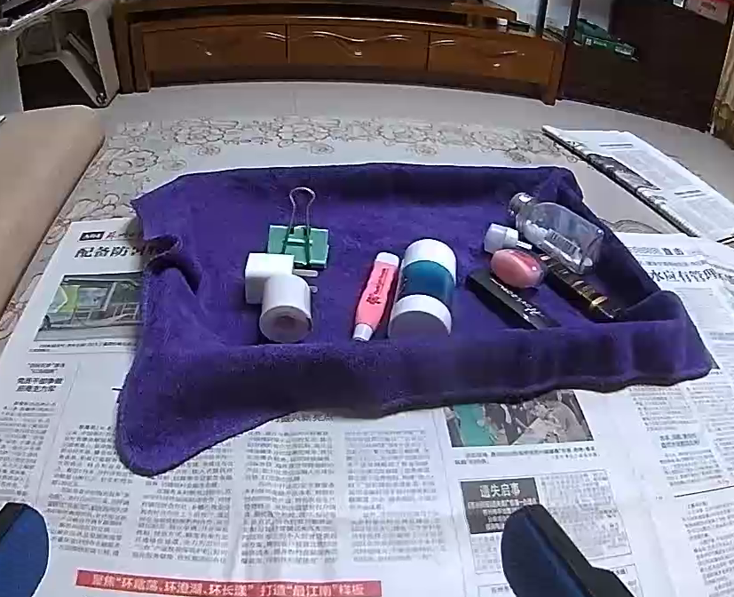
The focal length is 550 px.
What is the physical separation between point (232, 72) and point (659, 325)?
2.05 m

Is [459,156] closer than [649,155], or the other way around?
[459,156]

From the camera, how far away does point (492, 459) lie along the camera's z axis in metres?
0.27

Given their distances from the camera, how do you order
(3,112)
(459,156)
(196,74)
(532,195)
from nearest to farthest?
(532,195), (459,156), (3,112), (196,74)

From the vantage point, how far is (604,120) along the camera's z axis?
221.6 cm

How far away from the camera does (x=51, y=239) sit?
0.39 m

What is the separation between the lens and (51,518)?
8.34 inches

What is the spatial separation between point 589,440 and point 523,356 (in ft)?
0.21

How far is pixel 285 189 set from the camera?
1.397 feet

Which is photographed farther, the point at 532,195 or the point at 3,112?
the point at 3,112

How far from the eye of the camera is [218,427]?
0.26 meters

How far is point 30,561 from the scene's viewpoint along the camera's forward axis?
0.276ft

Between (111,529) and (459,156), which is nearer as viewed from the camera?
(111,529)

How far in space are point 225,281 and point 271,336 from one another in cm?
6.7

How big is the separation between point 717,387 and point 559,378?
0.15m

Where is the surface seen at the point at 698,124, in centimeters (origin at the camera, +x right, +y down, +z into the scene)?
(184.5, -97.4, 248.5)

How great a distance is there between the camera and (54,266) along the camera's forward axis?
0.36 meters

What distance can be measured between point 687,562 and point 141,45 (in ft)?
7.33

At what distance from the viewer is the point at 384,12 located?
200.2 centimetres

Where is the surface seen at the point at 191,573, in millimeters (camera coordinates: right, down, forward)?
(-73, 118, 205)

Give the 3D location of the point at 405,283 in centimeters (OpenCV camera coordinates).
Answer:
(2.3, -0.9, 32.7)

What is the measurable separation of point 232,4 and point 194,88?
0.38 m

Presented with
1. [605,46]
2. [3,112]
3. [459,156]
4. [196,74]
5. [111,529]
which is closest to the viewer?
[111,529]
